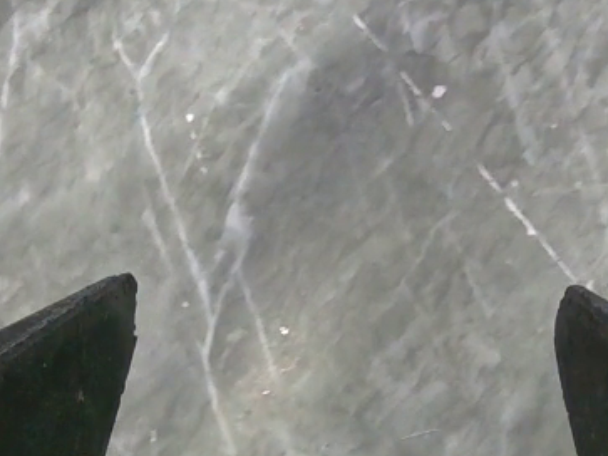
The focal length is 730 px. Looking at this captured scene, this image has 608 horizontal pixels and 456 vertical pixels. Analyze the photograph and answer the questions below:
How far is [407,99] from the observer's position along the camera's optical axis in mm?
366

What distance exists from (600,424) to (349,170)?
25.4 cm

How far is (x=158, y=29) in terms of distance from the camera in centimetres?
39.0

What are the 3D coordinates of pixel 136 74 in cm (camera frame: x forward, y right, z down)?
(38.7, -8.6, -8.0)

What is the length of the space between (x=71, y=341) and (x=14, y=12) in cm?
33.3

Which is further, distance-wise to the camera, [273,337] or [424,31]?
[424,31]

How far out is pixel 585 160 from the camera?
1.143 feet

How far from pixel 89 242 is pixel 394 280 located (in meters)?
0.15

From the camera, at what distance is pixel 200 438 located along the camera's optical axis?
34.5 cm

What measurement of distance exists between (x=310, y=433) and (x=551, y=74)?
214 mm

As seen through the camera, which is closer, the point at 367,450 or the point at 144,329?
the point at 367,450

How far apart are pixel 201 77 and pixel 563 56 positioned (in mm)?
188

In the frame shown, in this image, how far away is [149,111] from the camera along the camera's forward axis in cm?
38.1

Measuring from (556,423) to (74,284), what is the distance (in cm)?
24.0

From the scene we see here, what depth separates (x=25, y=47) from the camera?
397 mm

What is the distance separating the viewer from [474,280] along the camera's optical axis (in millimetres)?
343

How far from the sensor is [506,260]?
1.127 feet

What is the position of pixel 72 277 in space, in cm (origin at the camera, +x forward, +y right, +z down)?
(36.8, -11.2, 2.4)

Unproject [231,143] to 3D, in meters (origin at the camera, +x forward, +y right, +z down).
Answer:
(0.372, -0.035, -0.043)

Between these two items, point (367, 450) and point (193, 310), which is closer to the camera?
point (367, 450)

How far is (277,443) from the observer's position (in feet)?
1.11
